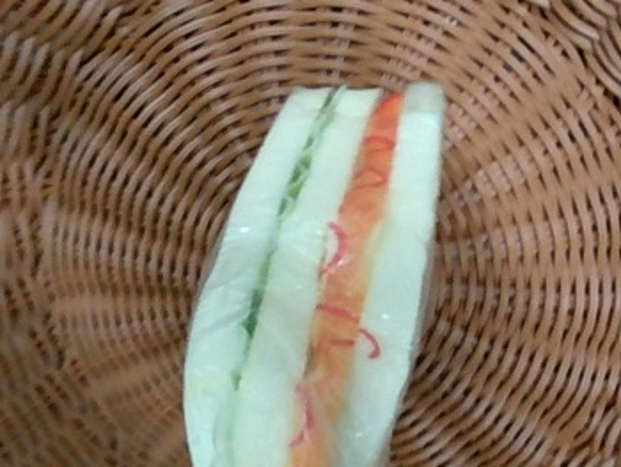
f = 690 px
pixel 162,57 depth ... 24.2 centimetres.
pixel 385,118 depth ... 18.2 centimetres.
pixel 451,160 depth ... 22.6 centimetres.
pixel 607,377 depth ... 23.0 centimetres.
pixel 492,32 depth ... 22.0 centimetres.
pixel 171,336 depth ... 25.3 centimetres.
